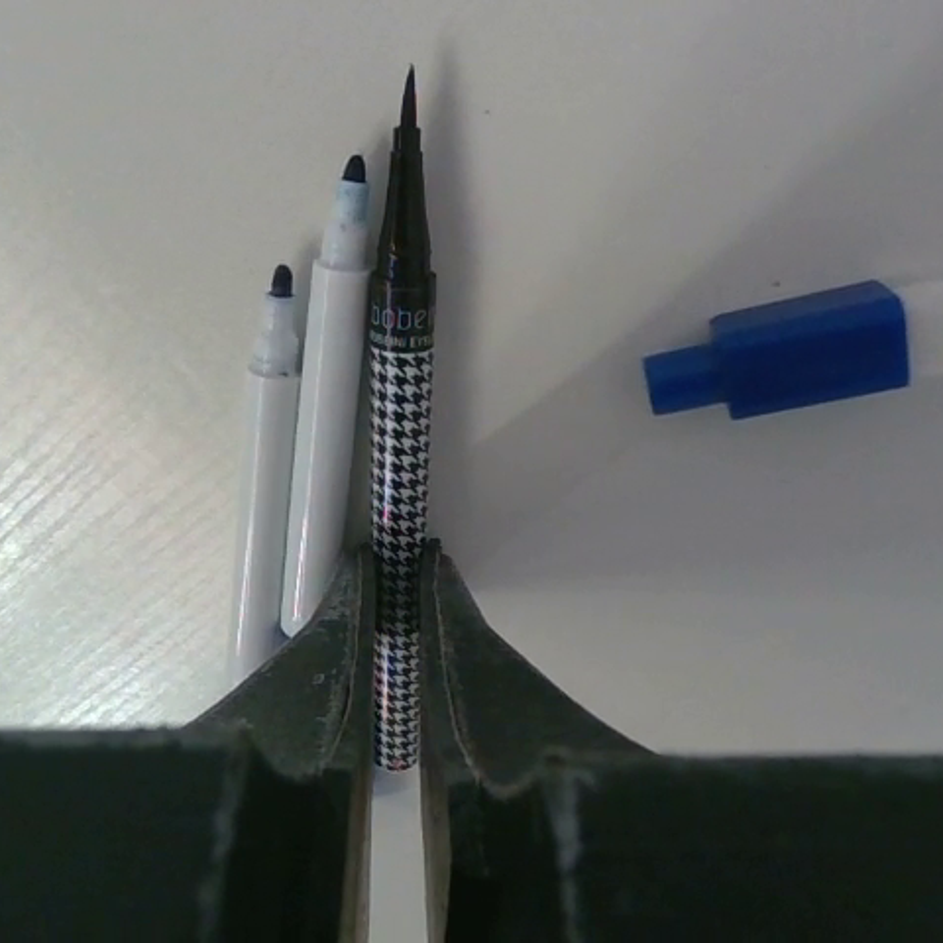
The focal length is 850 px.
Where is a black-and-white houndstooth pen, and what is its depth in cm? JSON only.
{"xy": [405, 283], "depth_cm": 12.1}
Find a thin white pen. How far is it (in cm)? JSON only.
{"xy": [336, 319], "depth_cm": 12.9}
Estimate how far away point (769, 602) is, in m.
0.142
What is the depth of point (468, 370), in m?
0.133
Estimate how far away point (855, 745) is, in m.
0.151
